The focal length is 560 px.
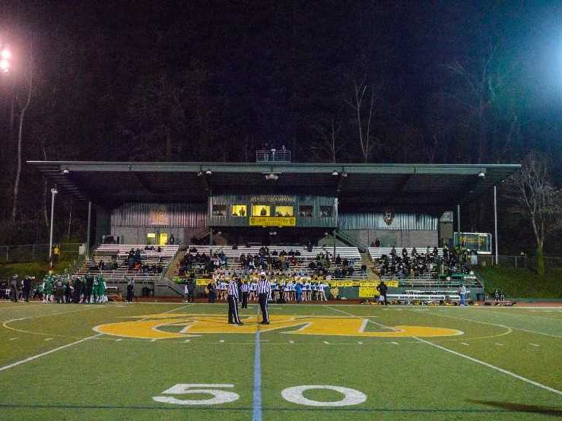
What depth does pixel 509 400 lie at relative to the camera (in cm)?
757

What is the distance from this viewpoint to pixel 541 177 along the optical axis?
55.0 metres

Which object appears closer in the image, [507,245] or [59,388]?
[59,388]

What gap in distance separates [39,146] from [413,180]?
41.4 metres

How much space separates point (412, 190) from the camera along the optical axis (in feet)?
157

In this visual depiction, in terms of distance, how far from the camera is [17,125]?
62326 mm

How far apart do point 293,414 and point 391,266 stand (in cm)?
3727

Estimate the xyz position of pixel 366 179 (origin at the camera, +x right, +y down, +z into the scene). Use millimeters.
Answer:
(6887, -2494, 45251)

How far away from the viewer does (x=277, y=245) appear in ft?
162

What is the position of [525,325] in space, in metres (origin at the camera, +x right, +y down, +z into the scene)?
(8.46, 3.98, 19.51)

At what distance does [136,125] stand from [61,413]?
62.6 metres

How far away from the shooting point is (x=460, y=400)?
298 inches

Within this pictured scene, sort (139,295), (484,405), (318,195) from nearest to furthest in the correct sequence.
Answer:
1. (484,405)
2. (139,295)
3. (318,195)

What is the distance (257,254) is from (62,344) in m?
32.8

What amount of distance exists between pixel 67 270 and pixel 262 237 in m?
17.4

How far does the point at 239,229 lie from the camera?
49094 millimetres

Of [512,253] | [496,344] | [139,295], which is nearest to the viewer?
[496,344]

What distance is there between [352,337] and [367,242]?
122 ft

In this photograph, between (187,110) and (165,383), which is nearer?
(165,383)

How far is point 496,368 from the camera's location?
10236 millimetres

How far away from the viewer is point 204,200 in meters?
50.9

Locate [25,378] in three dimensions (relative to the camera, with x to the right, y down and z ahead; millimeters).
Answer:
(-3964, 2602, 8499)

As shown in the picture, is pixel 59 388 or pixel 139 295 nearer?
pixel 59 388
